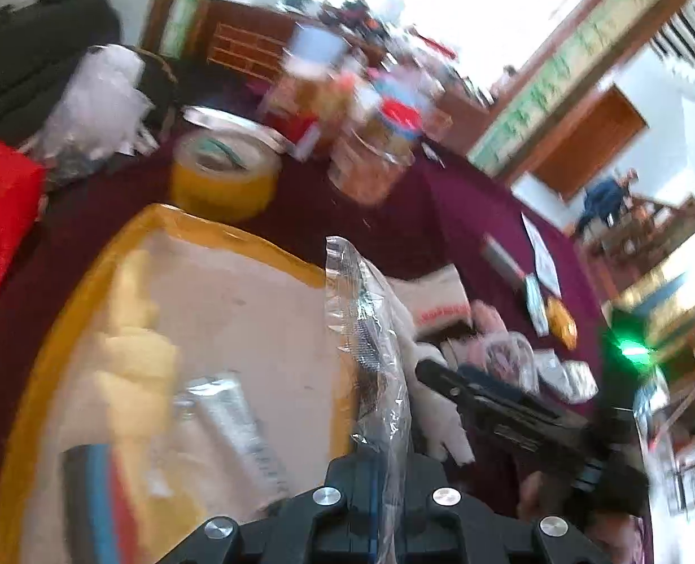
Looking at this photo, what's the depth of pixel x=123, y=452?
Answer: 134 millimeters
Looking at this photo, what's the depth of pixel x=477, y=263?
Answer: 487 millimeters
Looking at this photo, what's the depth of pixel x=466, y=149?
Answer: 1260 millimeters
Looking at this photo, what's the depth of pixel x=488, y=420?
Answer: 158 millimeters
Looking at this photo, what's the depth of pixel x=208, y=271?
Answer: 266 millimeters
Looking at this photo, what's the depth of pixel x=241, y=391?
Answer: 220 millimeters
